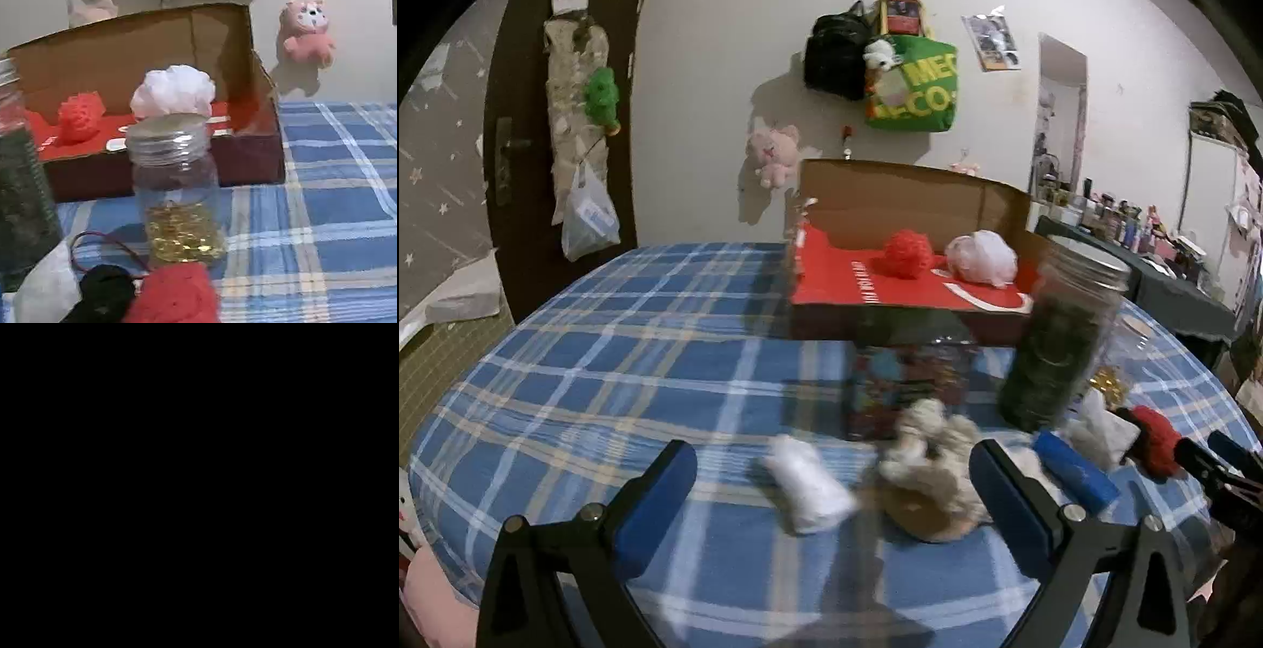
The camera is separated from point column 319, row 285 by 16.3 centimeters.
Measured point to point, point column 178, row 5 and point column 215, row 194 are 121.8 centimeters apart.
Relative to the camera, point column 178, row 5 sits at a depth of 125.5 centimeters.
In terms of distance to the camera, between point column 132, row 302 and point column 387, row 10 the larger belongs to point column 387, row 10.
